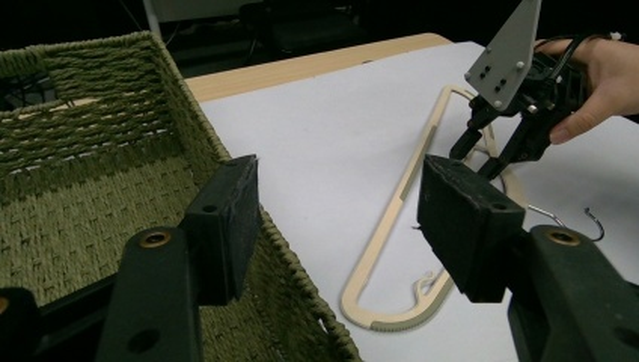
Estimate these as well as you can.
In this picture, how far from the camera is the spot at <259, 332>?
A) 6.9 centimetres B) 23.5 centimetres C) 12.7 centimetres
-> B
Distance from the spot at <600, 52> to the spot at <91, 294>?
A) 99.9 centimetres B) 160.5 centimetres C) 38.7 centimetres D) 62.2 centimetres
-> C
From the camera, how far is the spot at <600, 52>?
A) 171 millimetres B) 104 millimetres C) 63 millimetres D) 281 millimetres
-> D
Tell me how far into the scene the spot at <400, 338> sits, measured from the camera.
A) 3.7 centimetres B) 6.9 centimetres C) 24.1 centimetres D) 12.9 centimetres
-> C
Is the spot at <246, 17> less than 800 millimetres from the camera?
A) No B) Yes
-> A
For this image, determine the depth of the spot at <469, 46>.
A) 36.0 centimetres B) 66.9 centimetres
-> B
